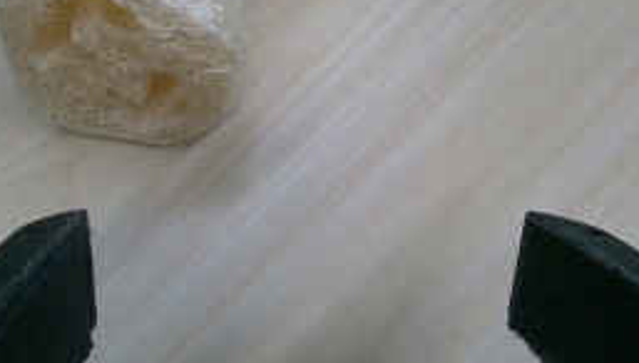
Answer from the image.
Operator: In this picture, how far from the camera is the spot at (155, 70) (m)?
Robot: The camera's distance to the spot at (155, 70) comes out to 0.130 metres.
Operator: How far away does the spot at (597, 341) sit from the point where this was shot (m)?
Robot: The camera sees the spot at (597, 341) at a depth of 0.081 metres.
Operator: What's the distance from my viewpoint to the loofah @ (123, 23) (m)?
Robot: The loofah @ (123, 23) has a depth from the camera of 0.116 metres.
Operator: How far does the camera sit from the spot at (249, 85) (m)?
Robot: The spot at (249, 85) lies at roughly 0.171 metres from the camera.
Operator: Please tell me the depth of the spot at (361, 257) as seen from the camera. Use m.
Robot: The photo places the spot at (361, 257) at a depth of 0.148 metres.
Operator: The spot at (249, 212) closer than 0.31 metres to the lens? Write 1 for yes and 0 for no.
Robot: 1
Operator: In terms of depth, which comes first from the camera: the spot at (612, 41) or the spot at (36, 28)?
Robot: In the comparison between the spot at (612, 41) and the spot at (36, 28), the closer to the camera is the spot at (36, 28).
